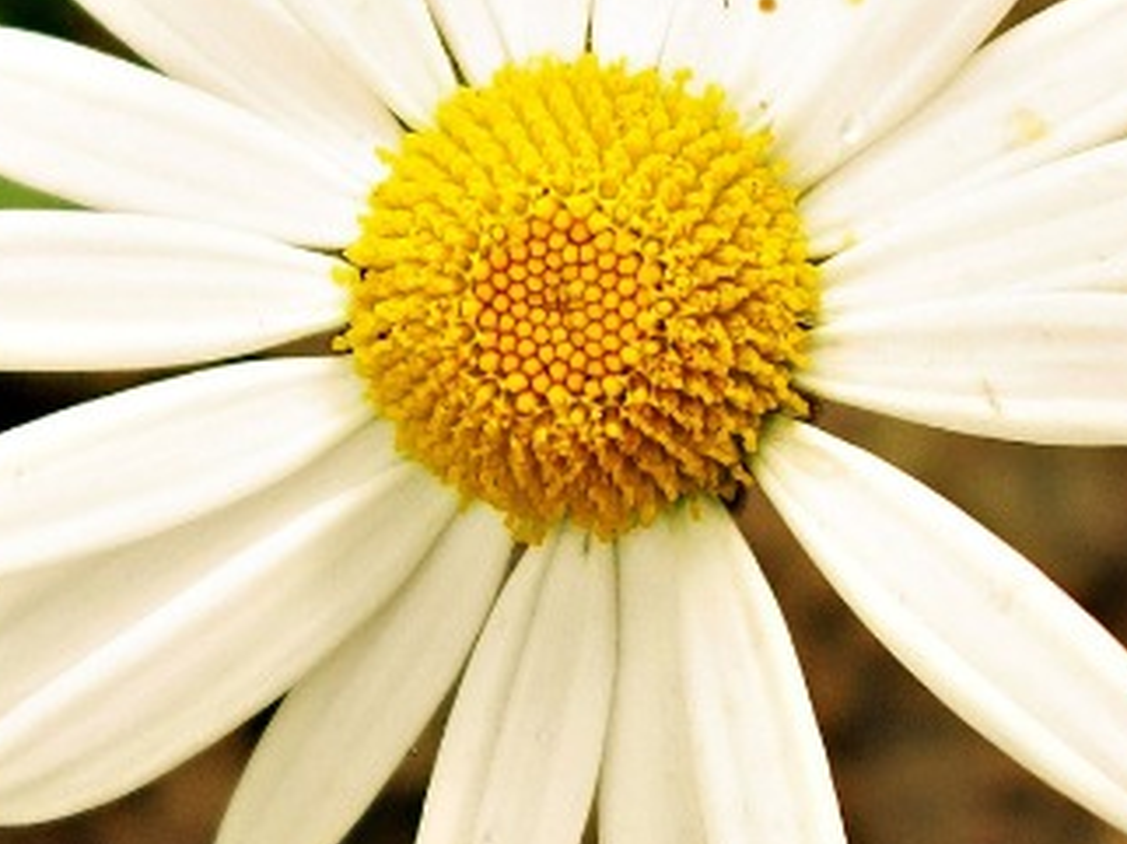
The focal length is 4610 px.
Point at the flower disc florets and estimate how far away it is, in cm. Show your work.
Position in the image: (579, 295)
Edge pixels: (572, 530), (589, 54)
Apparent size = √((589 - 572)² + (530 - 54)²) = 476 px
True size ≈ 1.4 cm
Distance = focal length · true size / apparent size = 4610 · 1.4 / 476 = 13.6 cm
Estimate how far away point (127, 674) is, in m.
0.135
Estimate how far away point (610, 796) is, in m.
0.138
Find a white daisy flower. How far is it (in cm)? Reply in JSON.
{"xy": [575, 281], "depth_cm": 13.6}
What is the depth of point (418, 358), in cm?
13.7
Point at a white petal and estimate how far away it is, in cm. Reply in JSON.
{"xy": [778, 828], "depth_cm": 13.5}
